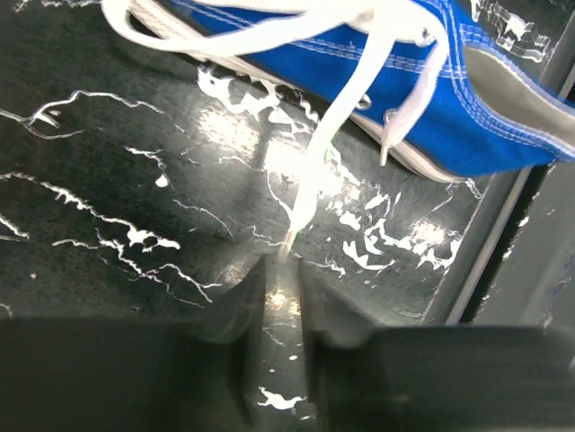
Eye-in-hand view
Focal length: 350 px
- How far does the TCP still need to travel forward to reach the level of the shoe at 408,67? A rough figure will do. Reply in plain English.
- The shoe at 408,67: 6 cm.
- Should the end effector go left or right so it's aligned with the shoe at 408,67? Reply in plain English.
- I'd say right.
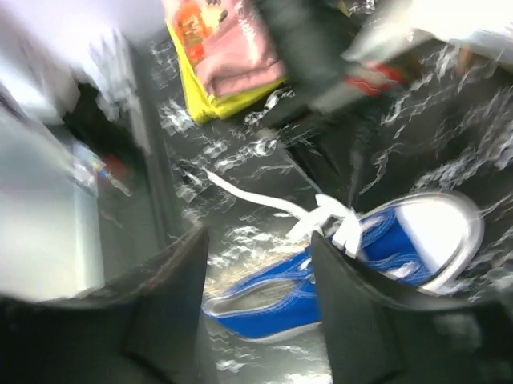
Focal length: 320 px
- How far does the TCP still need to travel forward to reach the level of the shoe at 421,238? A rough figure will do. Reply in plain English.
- The shoe at 421,238: 7 cm.
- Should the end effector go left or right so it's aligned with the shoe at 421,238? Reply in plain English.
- I'd say right.
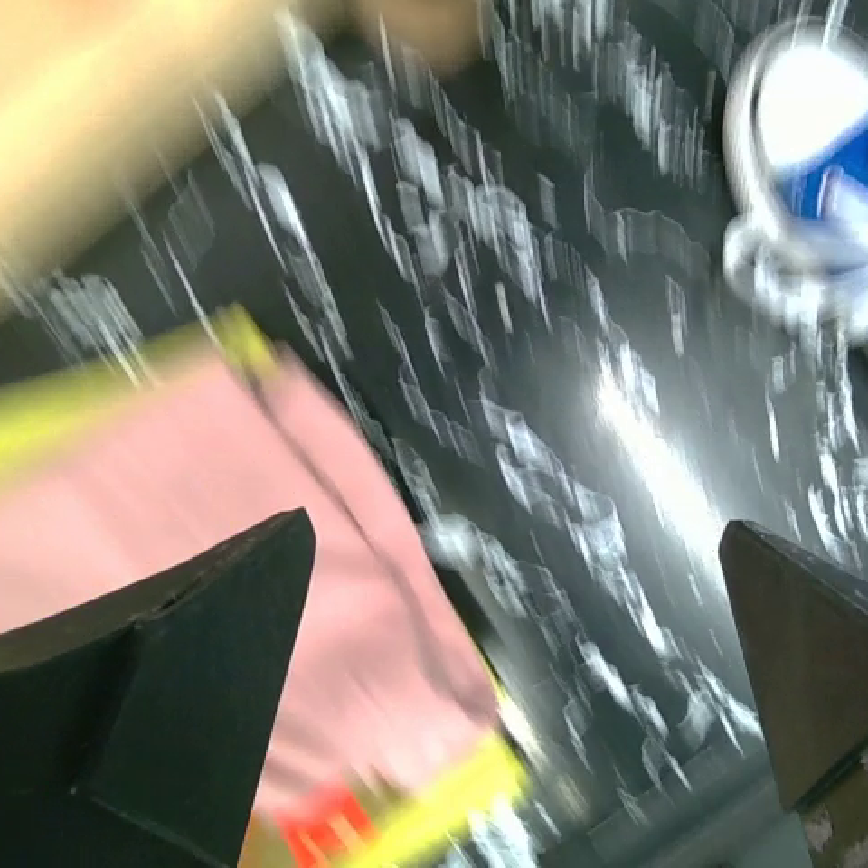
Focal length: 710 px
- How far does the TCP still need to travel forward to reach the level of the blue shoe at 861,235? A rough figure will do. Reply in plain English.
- The blue shoe at 861,235: 20 cm.
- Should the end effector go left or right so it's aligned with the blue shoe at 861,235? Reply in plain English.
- I'd say right.
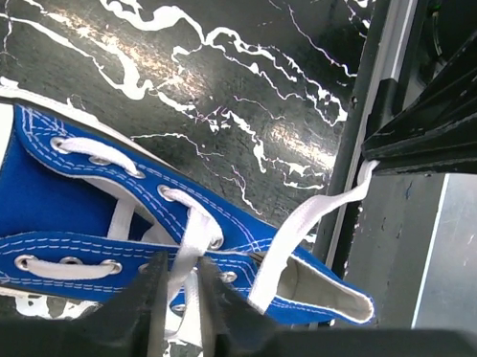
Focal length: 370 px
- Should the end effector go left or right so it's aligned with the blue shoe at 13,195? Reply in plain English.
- I'd say left.
